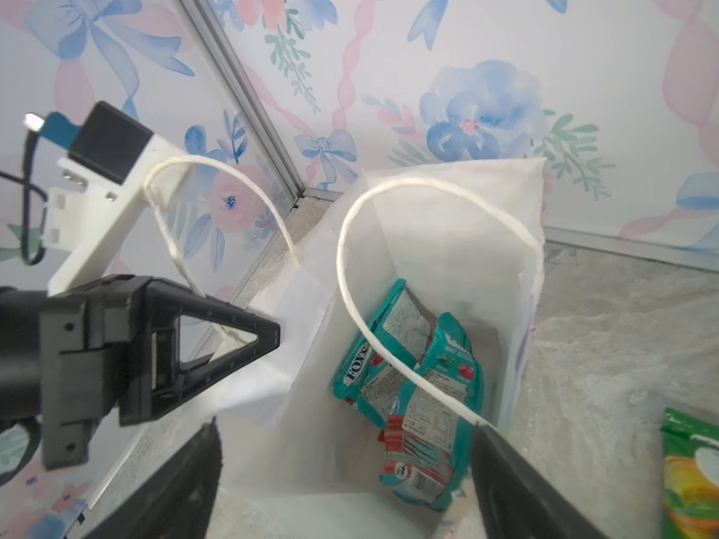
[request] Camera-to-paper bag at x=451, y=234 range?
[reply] 22.7 centimeters.
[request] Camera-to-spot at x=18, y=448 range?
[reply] 39.0 centimeters.
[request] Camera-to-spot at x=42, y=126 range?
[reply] 13.8 centimeters.
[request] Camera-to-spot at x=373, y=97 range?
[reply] 44.8 centimeters.
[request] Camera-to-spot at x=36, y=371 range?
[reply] 12.7 centimeters.
